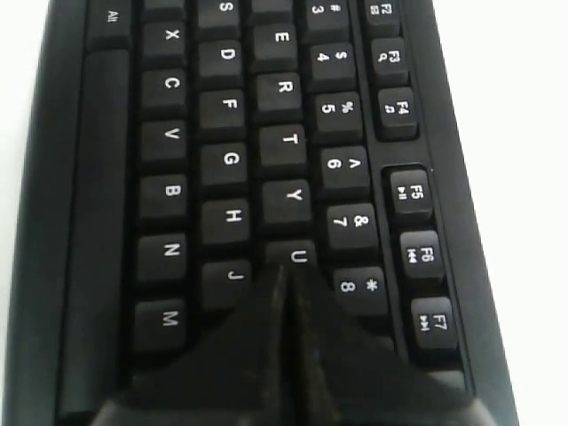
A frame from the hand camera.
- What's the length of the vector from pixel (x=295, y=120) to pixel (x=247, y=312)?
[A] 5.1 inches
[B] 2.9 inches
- [B] 2.9 inches
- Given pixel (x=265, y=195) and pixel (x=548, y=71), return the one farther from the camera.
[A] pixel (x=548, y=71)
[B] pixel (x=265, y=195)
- [A] pixel (x=548, y=71)
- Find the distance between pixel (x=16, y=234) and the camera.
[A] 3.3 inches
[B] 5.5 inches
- [B] 5.5 inches
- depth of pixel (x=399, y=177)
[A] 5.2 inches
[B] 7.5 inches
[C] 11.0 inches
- [A] 5.2 inches
